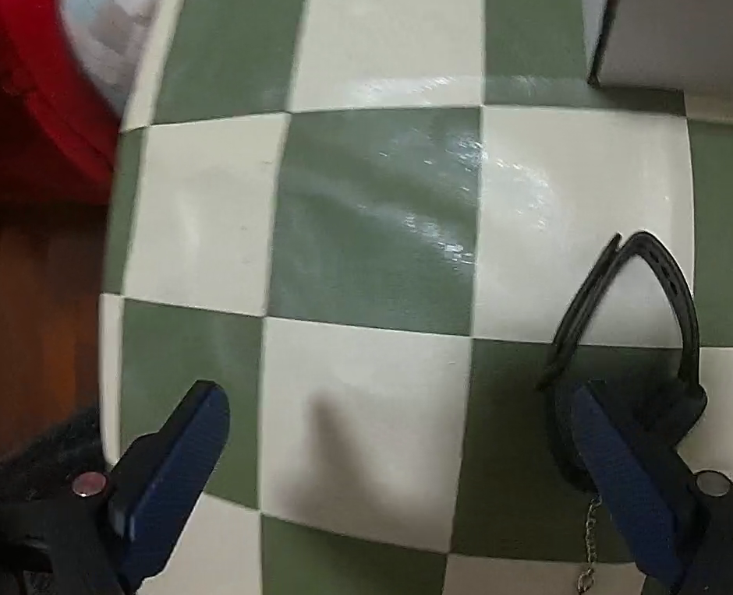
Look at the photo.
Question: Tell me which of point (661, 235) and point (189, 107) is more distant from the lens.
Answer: point (189, 107)

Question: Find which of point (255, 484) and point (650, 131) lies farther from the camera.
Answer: point (255, 484)

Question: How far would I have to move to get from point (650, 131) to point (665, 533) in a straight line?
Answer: approximately 13.1 centimeters

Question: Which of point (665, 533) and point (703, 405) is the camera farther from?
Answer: point (703, 405)

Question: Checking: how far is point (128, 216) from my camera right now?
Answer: approximately 19.8 centimeters

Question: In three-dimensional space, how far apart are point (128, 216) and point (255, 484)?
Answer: approximately 12.9 centimeters

